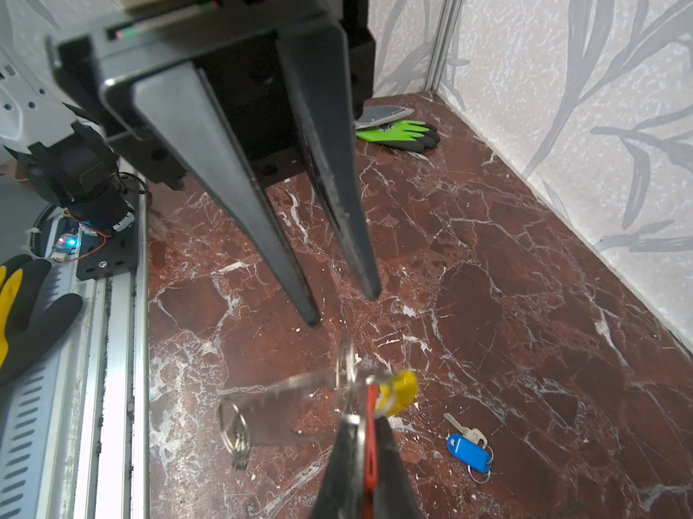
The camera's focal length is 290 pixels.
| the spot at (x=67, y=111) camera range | 14.0 inches |
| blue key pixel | (x=468, y=446) |
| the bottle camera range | Not in this picture |
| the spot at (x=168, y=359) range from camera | 14.6 inches |
